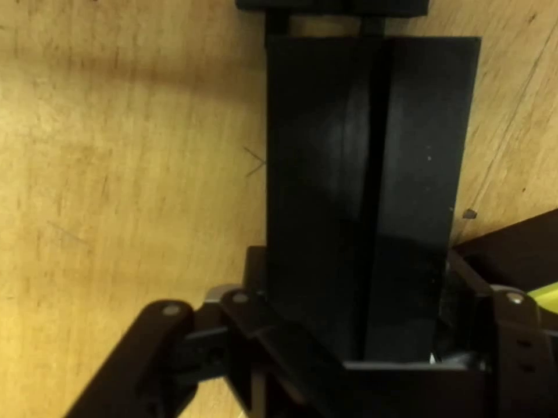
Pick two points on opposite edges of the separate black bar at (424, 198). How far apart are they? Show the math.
Physical span ≈ 2.5 cm
Opposite edges: (380, 195), (454, 201)
Apparent span = √((454 - 380)² + (201 - 195)²) = 74 px
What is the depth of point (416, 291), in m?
0.154
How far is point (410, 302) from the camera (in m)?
0.155
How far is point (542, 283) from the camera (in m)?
0.151
